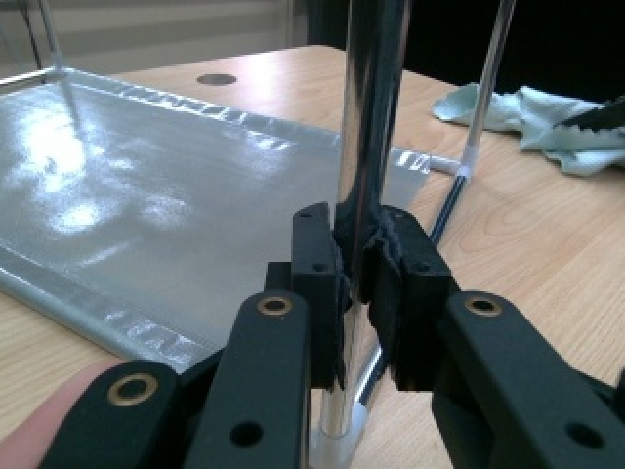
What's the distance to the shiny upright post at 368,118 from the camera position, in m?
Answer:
approx. 0.078 metres
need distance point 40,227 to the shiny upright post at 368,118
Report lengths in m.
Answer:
approx. 0.253 metres
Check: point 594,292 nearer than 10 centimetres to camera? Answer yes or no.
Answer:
no
